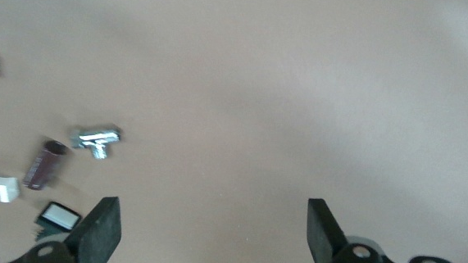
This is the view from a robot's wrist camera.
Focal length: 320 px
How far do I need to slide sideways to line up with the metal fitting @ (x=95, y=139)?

Left: 16.8 centimetres.

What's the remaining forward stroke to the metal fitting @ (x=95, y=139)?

24.3 centimetres.

